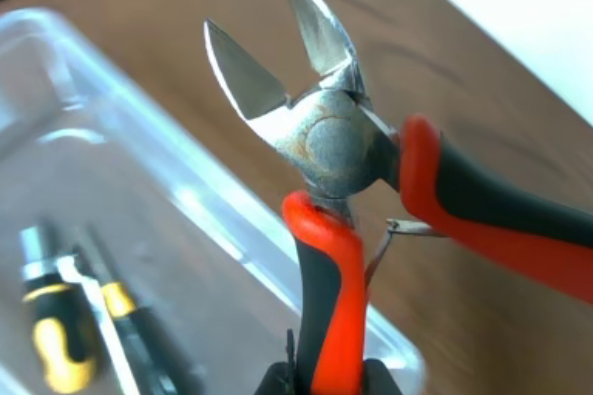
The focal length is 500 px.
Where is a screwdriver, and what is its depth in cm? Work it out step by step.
Pixel: (64, 335)
Opposite edges: (31, 227), (81, 389)
Apparent size = sqrt((81 - 31)**2 + (389 - 227)**2) = 170 px
Actual size ~ 11.3 cm
Distance from the camera = focal length * actual size / apparent size = 500 * 11.3 / 170 = 33.2 cm
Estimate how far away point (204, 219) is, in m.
0.374
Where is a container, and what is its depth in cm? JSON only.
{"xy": [11, 136], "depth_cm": 34.4}
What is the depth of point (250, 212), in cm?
29.3
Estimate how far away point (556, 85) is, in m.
0.472
